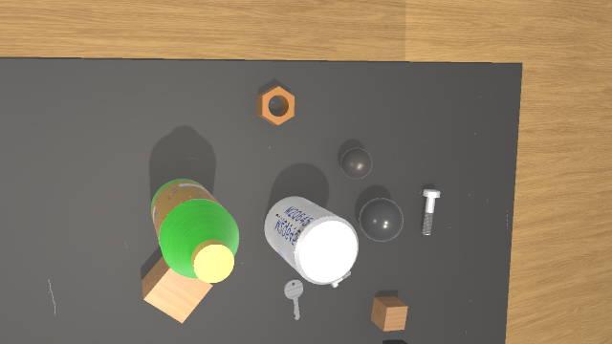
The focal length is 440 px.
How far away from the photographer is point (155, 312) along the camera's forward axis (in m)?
0.502

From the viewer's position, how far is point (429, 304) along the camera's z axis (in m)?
0.662

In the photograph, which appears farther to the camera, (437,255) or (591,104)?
(591,104)

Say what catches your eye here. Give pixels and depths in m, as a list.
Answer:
- bottle (194, 231): 0.348 m
- ball (381, 220): 0.542 m
- nut (286, 108): 0.512 m
- bolt (429, 209): 0.614 m
- key (294, 293): 0.564 m
- block (173, 290): 0.456 m

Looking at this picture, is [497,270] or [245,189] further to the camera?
[497,270]

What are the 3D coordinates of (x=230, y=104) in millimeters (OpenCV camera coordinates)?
(-86, -77, 499)

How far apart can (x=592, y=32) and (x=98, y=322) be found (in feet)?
6.087

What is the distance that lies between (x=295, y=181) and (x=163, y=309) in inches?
8.26

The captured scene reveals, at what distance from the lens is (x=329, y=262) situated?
454 millimetres

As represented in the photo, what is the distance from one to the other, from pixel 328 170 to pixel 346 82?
0.373 ft

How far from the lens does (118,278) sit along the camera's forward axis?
0.480 m

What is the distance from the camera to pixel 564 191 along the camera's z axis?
1695mm

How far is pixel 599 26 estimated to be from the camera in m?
1.631

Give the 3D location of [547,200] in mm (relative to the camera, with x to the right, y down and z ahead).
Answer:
(920, 108, 1665)

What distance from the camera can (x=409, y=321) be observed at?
2.138ft

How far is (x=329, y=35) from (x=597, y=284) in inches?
62.73

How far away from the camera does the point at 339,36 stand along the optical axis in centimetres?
123.3
